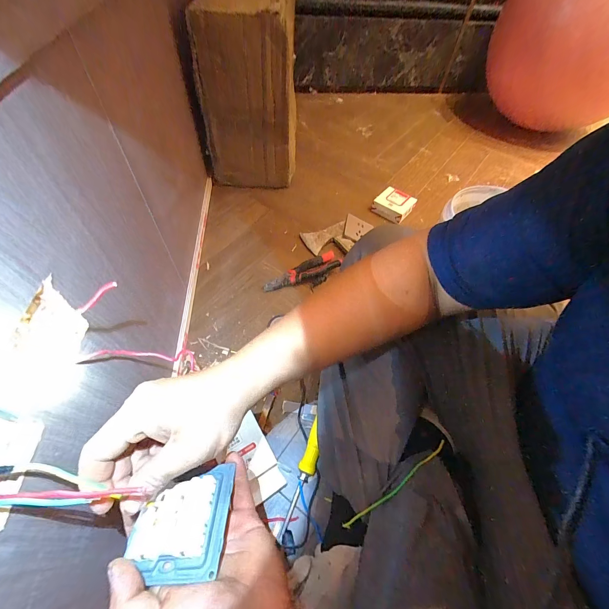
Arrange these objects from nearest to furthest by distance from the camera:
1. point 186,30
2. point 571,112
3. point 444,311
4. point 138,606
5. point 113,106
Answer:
point 138,606 → point 444,311 → point 186,30 → point 113,106 → point 571,112

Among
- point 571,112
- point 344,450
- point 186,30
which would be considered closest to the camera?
point 344,450

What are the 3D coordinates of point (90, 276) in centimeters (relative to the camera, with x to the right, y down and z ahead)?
(-22.6, -2.9, 31.3)

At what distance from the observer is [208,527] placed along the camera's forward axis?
0.759 ft

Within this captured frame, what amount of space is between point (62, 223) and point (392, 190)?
2.350 ft

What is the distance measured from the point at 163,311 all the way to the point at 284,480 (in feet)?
1.09

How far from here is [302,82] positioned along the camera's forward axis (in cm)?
90.5

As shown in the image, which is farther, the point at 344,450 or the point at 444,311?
the point at 344,450

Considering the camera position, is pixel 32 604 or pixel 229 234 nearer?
pixel 32 604

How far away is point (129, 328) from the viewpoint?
387mm

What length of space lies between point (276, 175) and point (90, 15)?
473mm

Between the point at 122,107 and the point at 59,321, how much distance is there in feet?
2.16

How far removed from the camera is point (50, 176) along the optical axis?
262 mm

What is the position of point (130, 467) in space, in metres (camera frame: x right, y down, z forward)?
(-0.138, 0.129, 0.235)

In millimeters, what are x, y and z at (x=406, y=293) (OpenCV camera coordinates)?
(102, -11, 296)

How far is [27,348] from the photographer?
10.03 inches

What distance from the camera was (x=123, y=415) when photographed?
0.22m

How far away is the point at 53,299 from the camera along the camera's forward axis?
27.6 centimetres

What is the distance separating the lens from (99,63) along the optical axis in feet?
1.97

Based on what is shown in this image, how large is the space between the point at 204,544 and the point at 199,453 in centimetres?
6.8

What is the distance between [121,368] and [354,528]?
0.35 meters

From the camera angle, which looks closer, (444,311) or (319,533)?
(444,311)

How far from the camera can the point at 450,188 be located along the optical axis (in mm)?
860
